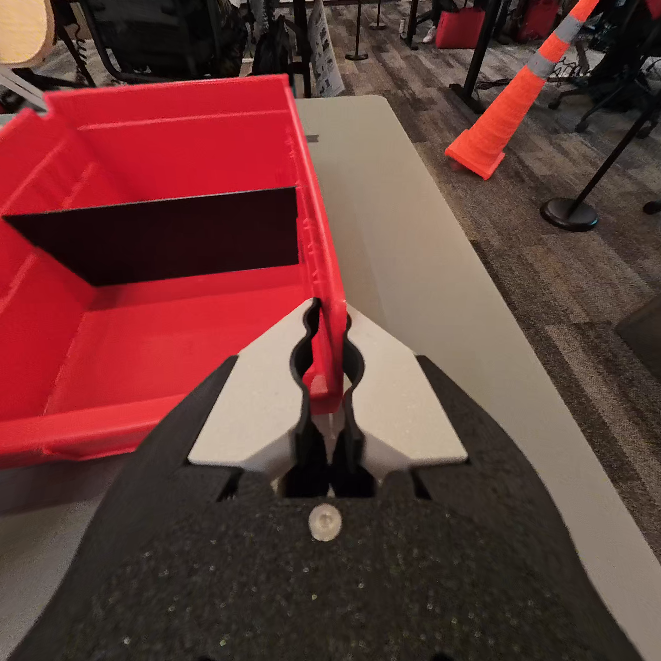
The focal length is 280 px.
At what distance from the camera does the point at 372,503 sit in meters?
0.052

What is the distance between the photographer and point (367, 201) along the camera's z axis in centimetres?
32.2

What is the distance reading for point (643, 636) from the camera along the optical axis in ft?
0.407

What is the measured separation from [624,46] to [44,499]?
10.757ft

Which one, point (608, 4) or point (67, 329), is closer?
point (67, 329)

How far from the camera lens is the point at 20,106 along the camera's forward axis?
2098mm

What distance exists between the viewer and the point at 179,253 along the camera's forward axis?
22.9 centimetres

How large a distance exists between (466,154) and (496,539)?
1.972 meters

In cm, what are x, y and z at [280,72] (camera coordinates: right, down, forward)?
(-29.0, -148.2, 159.3)

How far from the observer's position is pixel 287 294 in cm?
24.0

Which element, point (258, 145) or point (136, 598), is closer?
point (136, 598)

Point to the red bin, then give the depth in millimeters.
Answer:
(150, 343), 216 millimeters

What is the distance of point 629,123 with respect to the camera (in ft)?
6.337

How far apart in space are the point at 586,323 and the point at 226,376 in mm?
1348

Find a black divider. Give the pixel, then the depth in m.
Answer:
[168,234], 0.212 m

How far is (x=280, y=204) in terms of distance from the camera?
0.206 m

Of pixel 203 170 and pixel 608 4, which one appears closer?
pixel 203 170

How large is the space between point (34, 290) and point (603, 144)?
2764mm

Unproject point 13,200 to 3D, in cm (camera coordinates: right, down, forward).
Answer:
(-22.1, -9.1, 19.3)
